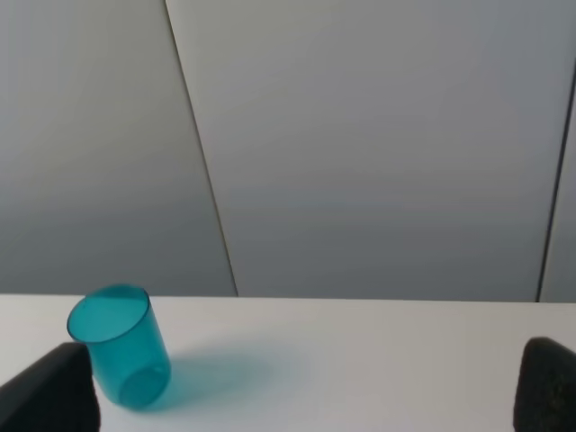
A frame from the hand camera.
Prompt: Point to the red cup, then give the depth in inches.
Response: Not in frame.

